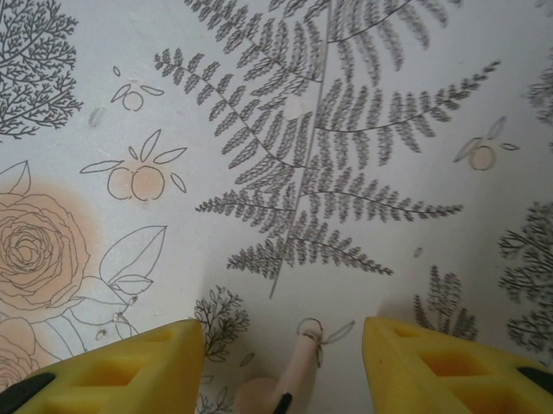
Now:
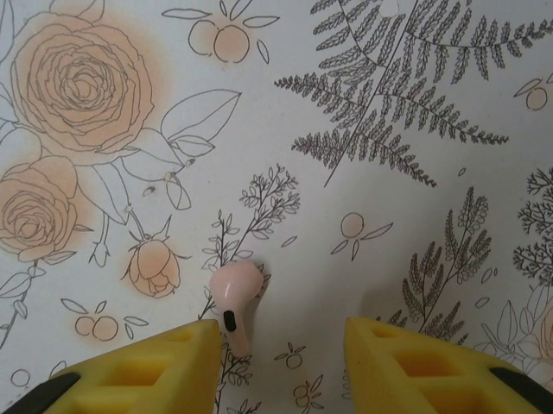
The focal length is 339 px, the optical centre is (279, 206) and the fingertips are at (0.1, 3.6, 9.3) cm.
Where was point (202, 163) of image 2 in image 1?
[144, 299]
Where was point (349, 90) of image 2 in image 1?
[272, 198]
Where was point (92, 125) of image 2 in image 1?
[39, 284]
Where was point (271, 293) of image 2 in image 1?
out of view
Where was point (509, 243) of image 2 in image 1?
[498, 318]
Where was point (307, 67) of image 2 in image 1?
[224, 187]
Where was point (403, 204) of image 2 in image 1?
[361, 299]
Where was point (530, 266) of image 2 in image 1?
[534, 339]
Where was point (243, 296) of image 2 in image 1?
out of view
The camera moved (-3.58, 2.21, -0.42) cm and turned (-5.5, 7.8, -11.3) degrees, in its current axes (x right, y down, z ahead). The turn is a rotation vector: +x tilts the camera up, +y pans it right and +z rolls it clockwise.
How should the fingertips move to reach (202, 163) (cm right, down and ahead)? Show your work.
In image 1: (144, 299)
Lens distortion: small
Without the rotation = (144, 299) rotated by (5.5, -7.8, 11.3) degrees = (77, 236)
Disparity in x = 77 - 202 = -125 px
Pixels from centre = 77 - 279 = -202 px
Depth = (focal length * move right - pixels from centre * move ahead) / disparity = (339 * (-3.58) - (-202) * (-0.42)) / (-125) = (-1213.62 - 84.84) / (-125) = -1298.46 / (-125) = 10.4 cm
Right of the camera = (x - centre x) * depth / focal length = (202 - 279) * 10.4 / 339 = -2.4 cm
Down from the camera = (y - centre y) * depth / focal length = (163 - 206) * 10.4 / 339 = -1.3 cm
From the fingertips = (right, down, depth) - fingertips = (-2.4, -1.3, 10.4) - (0.1, 3.6, 9.3) = (-2.5, -4.9, 1.1) cm
If I closed now, would that point be between the fingertips? no
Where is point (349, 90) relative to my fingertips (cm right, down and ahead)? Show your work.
In image 1: (272, 198)
Lens distortion: small
Without the rotation = (272, 198) rotated by (5.5, -7.8, 11.3) degrees = (230, 159)
Disparity in x = 230 - 349 = -119 px
Pixels from centre = 230 - 279 = -49 px
Depth = (focal length * move right - pixels from centre * move ahead) / disparity = (339 * (-3.58) - (-49) * (-0.42)) / (-119) = (-1213.62 - 20.58) / (-119) = -1234.2 / (-119) = 10.4 cm
Right of the camera = (x - centre x) * depth / focal length = (349 - 279) * 10.4 / 339 = 2.1 cm
Down from the camera = (y - centre y) * depth / focal length = (90 - 206) * 10.4 / 339 = -3.6 cm
From the fingertips = (right, down, depth) - fingertips = (2.1, -3.6, 10.4) - (0.1, 3.6, 9.3) = (2.0, -7.2, 1.1) cm
If I closed now, would that point be between the fingertips? no
